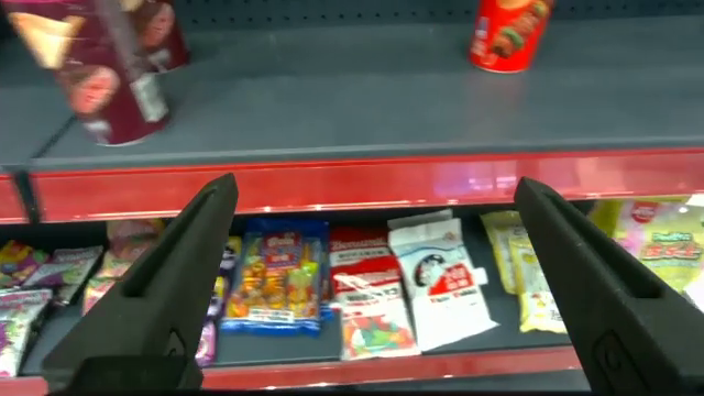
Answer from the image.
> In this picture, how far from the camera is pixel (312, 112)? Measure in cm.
About 33.3 cm.
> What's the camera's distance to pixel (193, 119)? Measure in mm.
About 328 mm.
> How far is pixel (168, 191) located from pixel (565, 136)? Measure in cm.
About 32.5 cm.
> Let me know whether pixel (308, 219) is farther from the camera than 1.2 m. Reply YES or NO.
NO.
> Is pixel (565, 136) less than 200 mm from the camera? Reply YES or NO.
NO.
